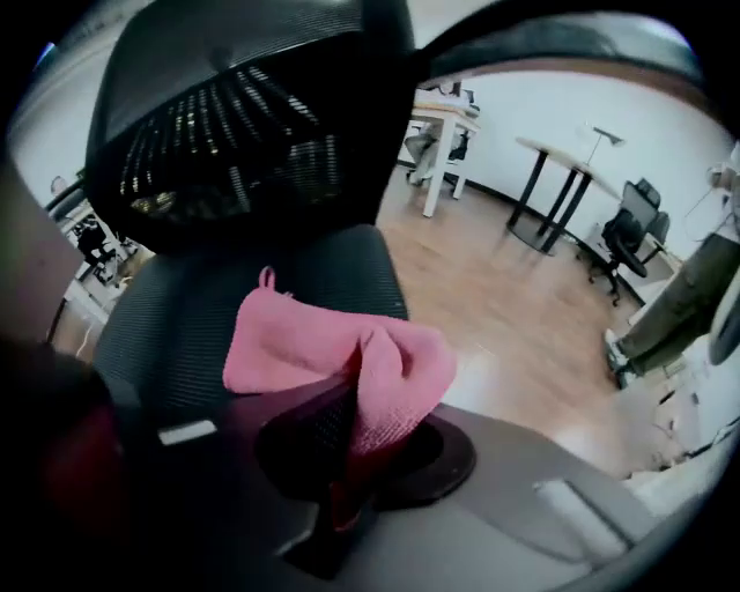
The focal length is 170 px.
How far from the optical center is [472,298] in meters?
0.762

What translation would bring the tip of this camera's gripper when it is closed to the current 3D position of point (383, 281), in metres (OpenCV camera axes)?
(0.018, -0.063, 0.066)

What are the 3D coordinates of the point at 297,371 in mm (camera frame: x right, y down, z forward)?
(-49, 53, 103)

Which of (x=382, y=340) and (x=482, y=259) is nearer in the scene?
(x=382, y=340)

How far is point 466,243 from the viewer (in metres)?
1.031

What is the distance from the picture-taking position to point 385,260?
196mm

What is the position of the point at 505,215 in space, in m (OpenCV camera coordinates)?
(1.340, -0.757, 1.418)

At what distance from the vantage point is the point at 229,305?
143 mm

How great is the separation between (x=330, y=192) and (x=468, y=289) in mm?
815

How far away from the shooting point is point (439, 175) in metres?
0.969

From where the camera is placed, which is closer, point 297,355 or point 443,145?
point 297,355

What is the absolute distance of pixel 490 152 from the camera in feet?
4.933

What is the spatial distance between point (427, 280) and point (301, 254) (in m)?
0.716

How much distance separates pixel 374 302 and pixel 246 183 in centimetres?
19.4

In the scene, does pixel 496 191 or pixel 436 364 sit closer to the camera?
pixel 436 364

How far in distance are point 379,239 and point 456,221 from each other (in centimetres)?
124.9

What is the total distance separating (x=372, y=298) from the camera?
16.0 centimetres

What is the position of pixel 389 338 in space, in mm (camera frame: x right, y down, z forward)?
(10, 27, 99)

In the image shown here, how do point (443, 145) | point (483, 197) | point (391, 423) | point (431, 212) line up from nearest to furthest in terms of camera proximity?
point (391, 423) < point (443, 145) < point (431, 212) < point (483, 197)

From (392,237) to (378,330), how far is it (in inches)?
38.44

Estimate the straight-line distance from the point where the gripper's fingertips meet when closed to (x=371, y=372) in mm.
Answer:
24

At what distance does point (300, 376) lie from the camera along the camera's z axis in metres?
0.103

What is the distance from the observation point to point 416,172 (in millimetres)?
1485

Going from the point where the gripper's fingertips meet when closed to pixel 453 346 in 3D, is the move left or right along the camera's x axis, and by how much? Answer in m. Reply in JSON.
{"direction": "right", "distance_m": 0.323}

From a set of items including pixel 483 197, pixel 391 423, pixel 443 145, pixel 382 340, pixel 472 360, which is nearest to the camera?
pixel 391 423

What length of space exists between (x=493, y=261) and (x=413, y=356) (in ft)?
3.728

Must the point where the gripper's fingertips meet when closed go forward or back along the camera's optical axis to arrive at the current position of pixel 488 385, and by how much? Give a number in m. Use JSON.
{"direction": "forward", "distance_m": 0.423}
